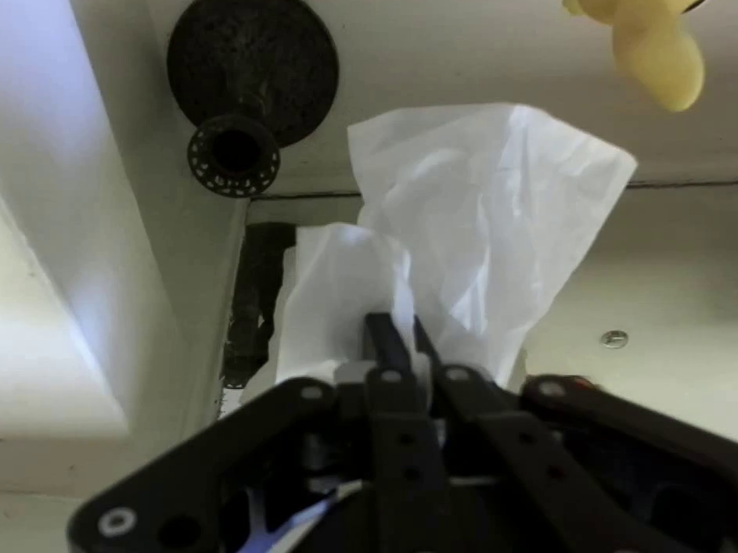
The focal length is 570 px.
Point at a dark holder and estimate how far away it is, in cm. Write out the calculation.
Position in the image: (251, 55)
Edges: (173, 93), (335, 93)
Apparent size = 335 - 173 = 162 px
Real size ~ 9.4 cm
Depth = focal length * real size / apparent size = 570 * 9.4 / 162 = 33.1 cm
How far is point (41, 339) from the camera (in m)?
0.157
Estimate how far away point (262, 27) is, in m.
0.304
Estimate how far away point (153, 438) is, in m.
0.207
